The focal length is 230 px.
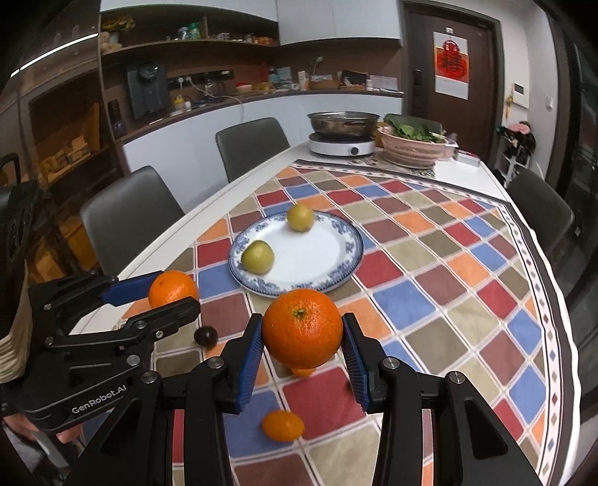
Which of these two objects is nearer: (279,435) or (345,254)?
(279,435)

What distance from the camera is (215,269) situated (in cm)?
35.7

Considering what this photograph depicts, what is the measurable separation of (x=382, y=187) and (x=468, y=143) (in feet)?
6.504

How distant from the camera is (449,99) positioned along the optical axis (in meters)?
1.414

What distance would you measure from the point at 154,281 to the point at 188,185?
1.043 m

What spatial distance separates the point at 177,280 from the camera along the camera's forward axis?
0.140 metres

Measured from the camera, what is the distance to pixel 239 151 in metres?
0.829

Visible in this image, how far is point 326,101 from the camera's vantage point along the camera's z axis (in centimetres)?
157.4

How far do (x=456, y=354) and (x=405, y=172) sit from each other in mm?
568

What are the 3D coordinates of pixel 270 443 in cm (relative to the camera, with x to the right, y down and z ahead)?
(-3.0, 17.6, 16.5)

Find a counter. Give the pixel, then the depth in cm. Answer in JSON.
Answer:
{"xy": [262, 98], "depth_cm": 126.2}

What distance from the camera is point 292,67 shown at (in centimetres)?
165.0

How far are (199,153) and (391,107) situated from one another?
1429mm

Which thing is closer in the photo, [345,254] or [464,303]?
[464,303]

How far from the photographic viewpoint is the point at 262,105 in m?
1.285

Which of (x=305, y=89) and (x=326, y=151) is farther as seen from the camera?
(x=305, y=89)

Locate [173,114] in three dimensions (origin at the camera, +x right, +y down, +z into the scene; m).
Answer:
(-0.786, -0.869, 1.038)

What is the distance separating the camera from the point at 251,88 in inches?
54.88
